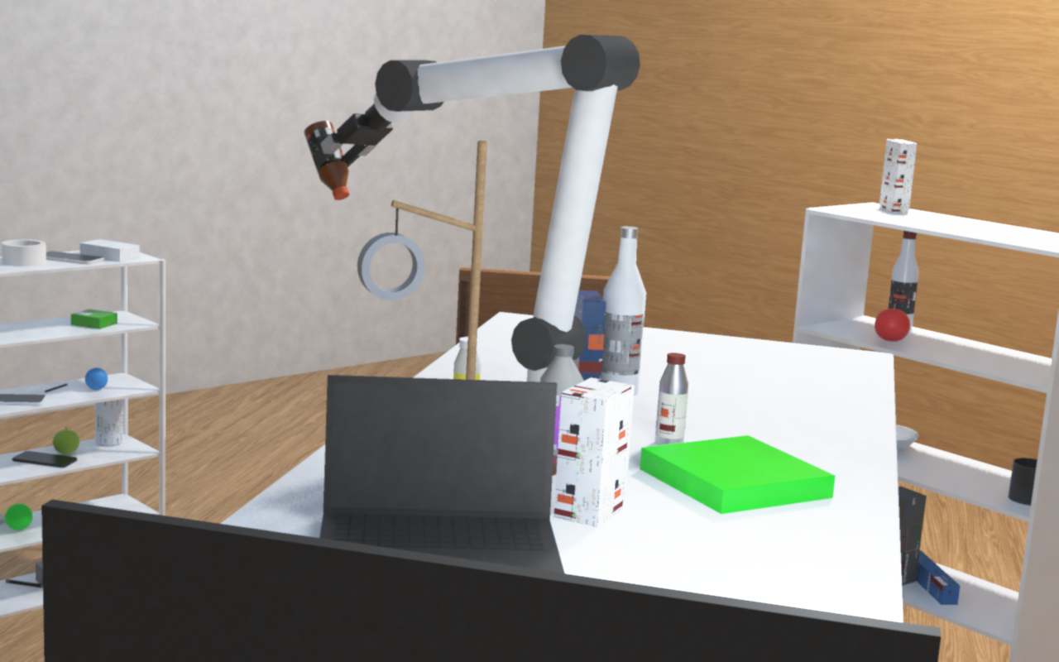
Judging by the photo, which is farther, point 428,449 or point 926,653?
point 428,449

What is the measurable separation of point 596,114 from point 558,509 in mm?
689

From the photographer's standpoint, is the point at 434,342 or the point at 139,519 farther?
the point at 434,342

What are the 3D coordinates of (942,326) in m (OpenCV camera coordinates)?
(1.469, -0.016, 5.159)

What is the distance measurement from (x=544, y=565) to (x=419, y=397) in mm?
287

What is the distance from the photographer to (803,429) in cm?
247.1

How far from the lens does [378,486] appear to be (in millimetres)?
1908

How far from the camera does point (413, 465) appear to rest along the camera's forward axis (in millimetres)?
1909

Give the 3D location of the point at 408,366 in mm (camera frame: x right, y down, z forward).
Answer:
(-515, 149, 6170)

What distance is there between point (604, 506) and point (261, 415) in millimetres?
3545

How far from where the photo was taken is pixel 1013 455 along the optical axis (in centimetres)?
501.2

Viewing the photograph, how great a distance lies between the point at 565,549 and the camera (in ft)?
6.102

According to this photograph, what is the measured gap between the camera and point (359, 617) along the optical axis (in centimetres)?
141.3

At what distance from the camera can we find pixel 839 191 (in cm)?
541.8

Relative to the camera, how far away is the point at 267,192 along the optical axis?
566.5 cm

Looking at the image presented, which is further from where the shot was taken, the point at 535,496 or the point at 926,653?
the point at 535,496

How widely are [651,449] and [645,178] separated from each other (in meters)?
4.038

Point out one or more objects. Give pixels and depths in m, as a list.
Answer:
- bottle (333, 165): 2.695 m
